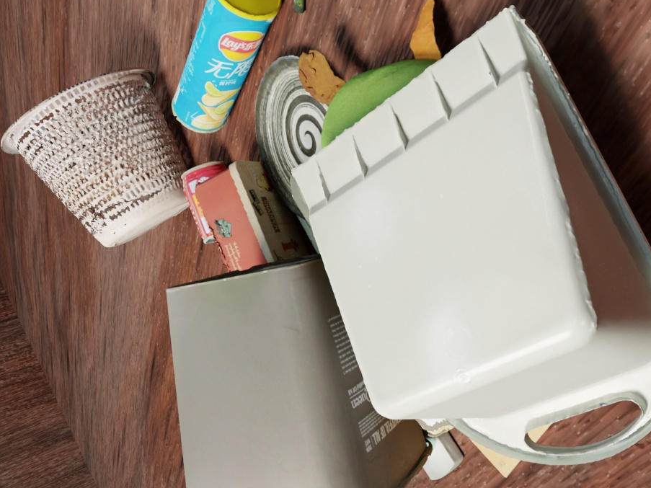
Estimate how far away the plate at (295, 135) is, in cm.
70.9
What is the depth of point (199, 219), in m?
0.84
